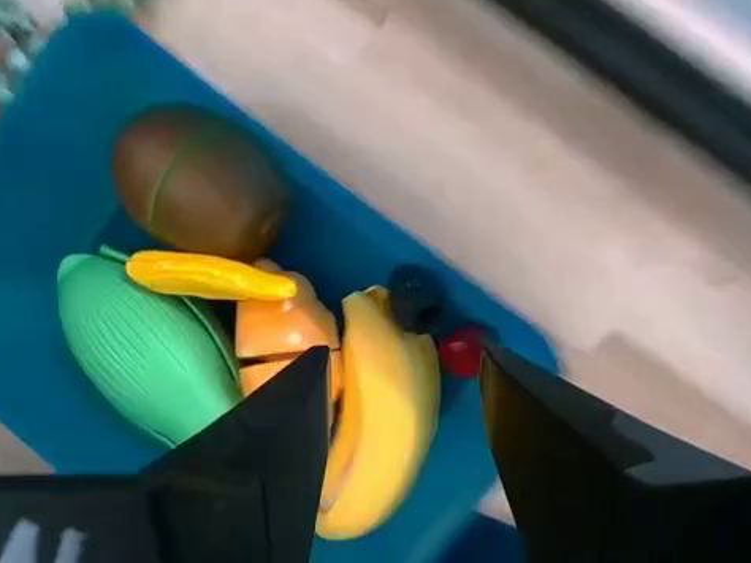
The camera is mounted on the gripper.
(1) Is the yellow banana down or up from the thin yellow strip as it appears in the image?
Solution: Down
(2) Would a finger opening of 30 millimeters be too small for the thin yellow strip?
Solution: No
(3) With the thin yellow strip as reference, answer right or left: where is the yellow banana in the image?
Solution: Right
